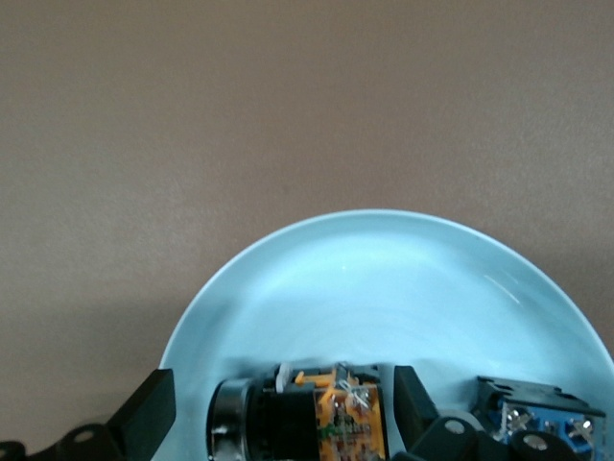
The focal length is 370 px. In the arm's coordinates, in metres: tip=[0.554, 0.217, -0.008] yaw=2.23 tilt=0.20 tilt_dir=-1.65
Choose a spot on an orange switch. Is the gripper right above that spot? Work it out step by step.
Orange switch: pixel (310, 423)
Going straight down, the gripper lands at: (286, 375)
Gap right in the picture ≈ 0.015 m
Gap up in the picture ≈ -0.009 m
Picture right, in the arm's axes = (cos(yaw), sin(yaw)) = (cos(2.23), sin(2.23)) = (-0.612, 0.790)
Picture up, in the arm's axes = (-sin(yaw), cos(yaw)) = (-0.790, -0.612)
Move = gap right · picture right + gap up · picture up = 0.015 · (-0.612, 0.790) + (-0.009) · (-0.790, -0.612) = (-0.002, 0.017) m
Goal = tip + move = (0.554, 0.217) + (-0.002, 0.017) = (0.552, 0.234) m
Distance to move = √((-0.002)² + 0.017²) = 0.017 m
Lined up (within 0.02 m)? 0.017 < 0.02, so yes
